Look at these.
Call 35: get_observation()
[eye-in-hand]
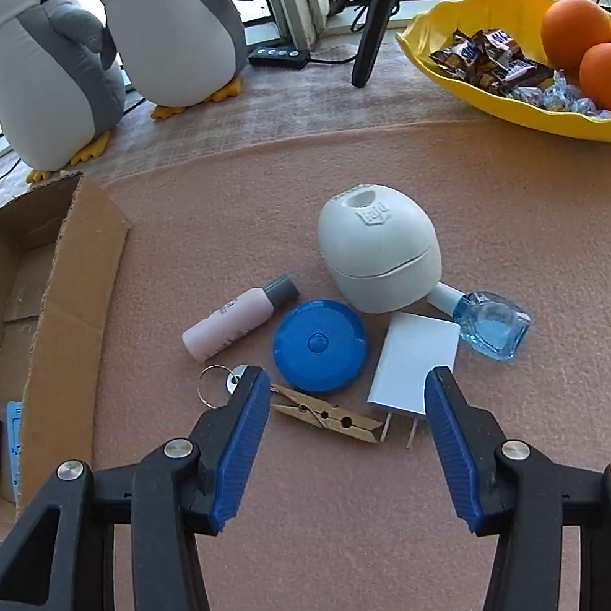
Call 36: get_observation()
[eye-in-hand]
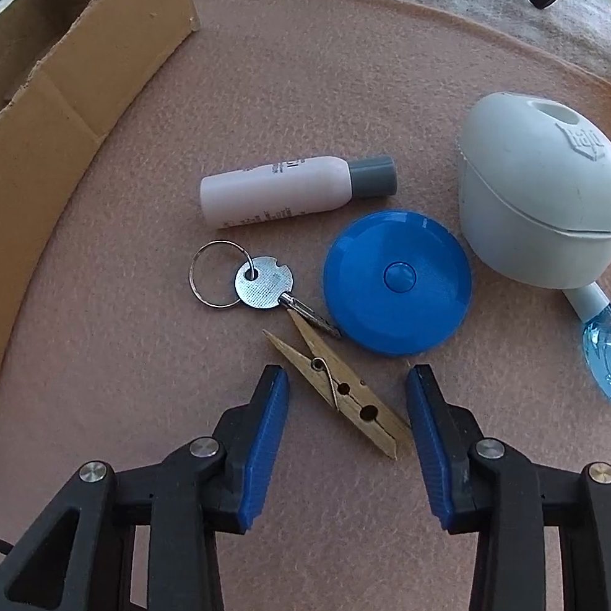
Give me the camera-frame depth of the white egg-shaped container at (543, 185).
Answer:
3.4 in.
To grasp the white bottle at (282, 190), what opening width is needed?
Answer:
0.8 in.
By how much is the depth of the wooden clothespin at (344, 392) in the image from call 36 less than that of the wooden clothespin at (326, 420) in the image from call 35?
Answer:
2.1 in.
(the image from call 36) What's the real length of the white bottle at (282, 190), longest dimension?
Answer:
2.8 in.
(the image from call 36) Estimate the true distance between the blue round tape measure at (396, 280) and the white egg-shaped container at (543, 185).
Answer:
2.2 in.
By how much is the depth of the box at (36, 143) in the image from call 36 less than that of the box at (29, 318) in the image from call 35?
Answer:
5.3 in.
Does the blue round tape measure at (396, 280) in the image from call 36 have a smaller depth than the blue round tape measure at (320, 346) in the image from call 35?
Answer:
Yes.
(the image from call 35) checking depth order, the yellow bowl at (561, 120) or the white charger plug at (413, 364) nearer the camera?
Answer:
The white charger plug.
